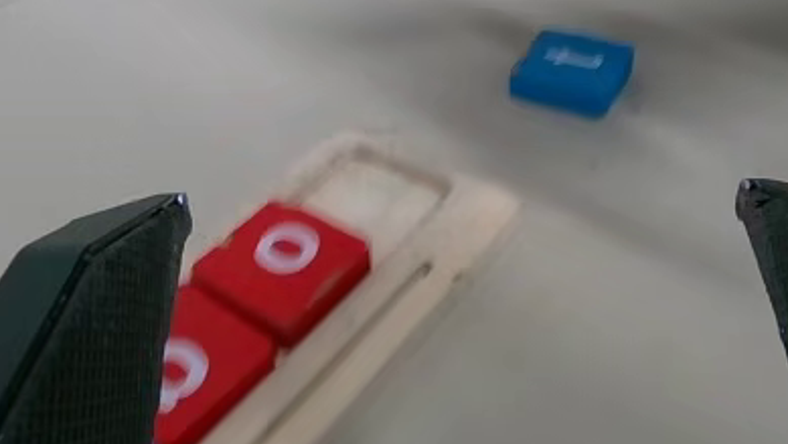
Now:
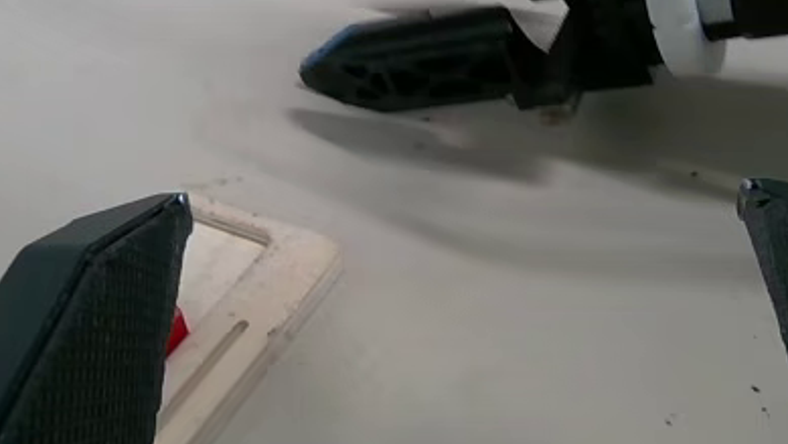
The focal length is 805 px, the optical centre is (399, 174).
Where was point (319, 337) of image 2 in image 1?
[501, 287]
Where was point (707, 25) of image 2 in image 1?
moved
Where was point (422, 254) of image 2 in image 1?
[604, 218]
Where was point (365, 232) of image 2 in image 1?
[544, 190]
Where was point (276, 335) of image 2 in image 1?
[459, 280]
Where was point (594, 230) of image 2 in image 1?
hidden
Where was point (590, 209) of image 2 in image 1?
hidden
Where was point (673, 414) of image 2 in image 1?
out of view
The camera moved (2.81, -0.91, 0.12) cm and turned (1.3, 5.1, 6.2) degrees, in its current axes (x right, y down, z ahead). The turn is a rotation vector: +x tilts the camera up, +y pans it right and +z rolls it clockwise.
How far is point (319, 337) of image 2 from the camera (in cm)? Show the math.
Same point in image 1: (501, 287)
Lens distortion: small
With the camera's turn undone = (501, 287) rotated by (-1.3, -5.1, -6.2) degrees = (442, 297)
Disparity in x = 442 - 319 = 123 px
Pixels from centre = 442 - 399 = 43 px
Depth = (focal length × move right - pixels from centre × move ahead) / disparity = (805 × 2.81 - 43 × 0.12) / 123 = (2262.05 - 5.16) / 123 = 2256.89 / 123 = 18.3 cm
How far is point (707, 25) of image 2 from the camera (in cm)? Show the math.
Same point in image 1: it moved, so can't triangulate
Depth ≈ 19.1 cm
